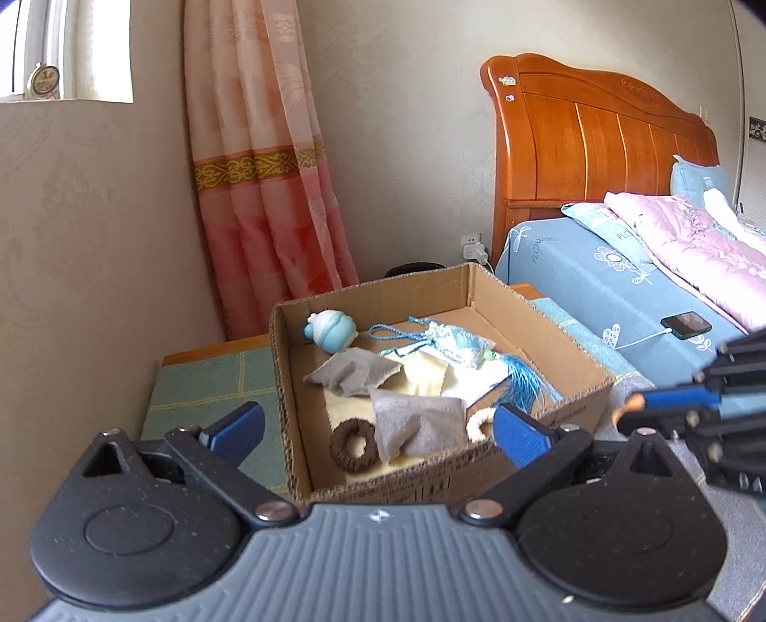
Input: What depth would a depth sensor at the camera report for the cardboard box, in cm? Roughly is fine.
Output: 46 centimeters from the camera.
Input: Please give distance of the cardboard box at 467,296 from the brown hair scrunchie at 349,428. In cm, please. Roughly is fine.
Output: It comes to 26 centimeters.
Input: Not the length, the width: how wide is the brown hair scrunchie, in cm? Roughly is fine.
Output: Looks like 4 centimeters.
Input: What's the z-distance of the brown hair scrunchie from the camera, in cm? Roughly is fine.
Output: I'd say 28 centimeters.
Input: What's the camera depth reading for the grey fabric pouch at 349,372, in cm? Roughly is fine.
Output: The grey fabric pouch at 349,372 sits about 33 centimeters away.
